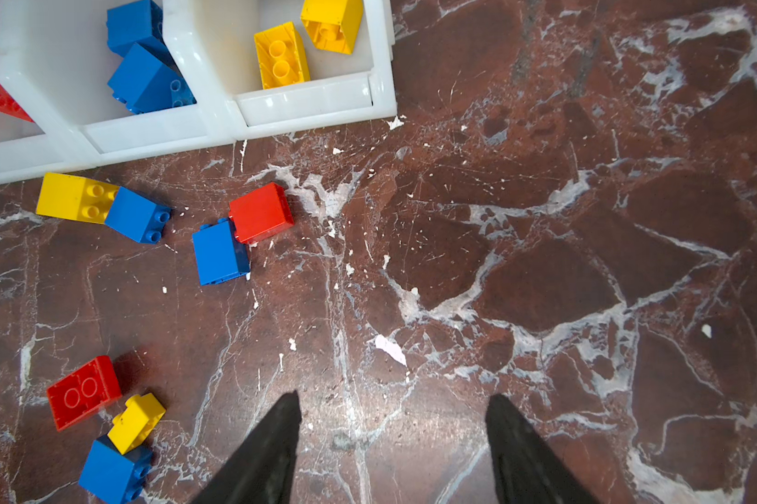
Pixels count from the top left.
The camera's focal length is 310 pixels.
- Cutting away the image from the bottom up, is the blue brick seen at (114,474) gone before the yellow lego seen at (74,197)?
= yes
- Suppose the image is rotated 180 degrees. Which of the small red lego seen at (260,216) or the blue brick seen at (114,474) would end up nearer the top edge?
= the blue brick
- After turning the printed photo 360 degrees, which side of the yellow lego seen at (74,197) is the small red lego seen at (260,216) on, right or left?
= right
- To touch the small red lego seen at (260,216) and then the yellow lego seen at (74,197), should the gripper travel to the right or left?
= left
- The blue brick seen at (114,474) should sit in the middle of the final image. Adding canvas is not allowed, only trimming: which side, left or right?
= right
